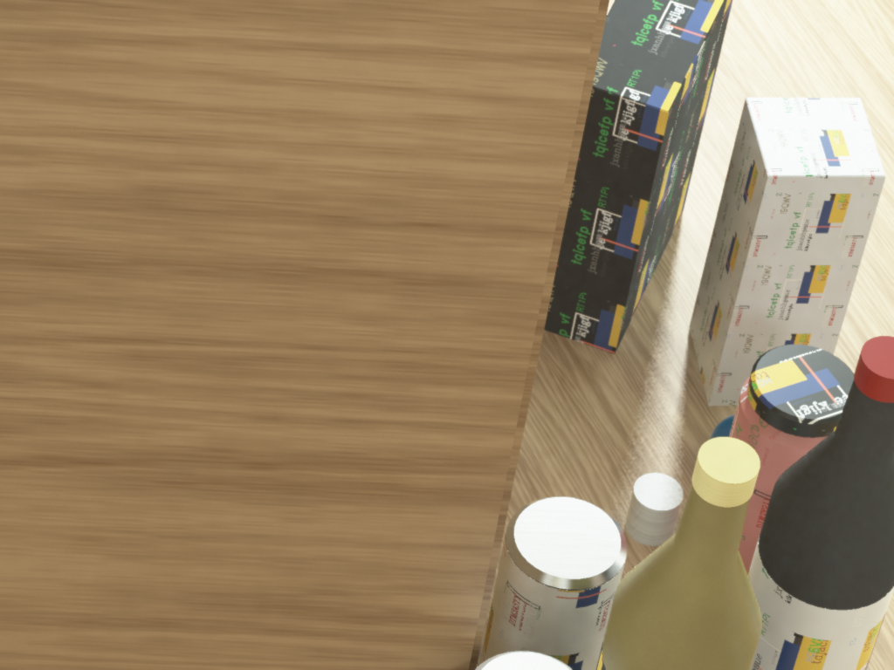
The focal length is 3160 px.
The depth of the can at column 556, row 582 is 1.68 meters.
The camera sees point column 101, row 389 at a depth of 1.49 meters.
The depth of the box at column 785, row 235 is 1.85 meters.
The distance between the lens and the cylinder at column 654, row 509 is 1.84 meters.
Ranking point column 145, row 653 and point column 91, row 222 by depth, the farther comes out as point column 145, row 653.
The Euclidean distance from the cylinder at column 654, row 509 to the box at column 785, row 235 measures 0.18 meters.
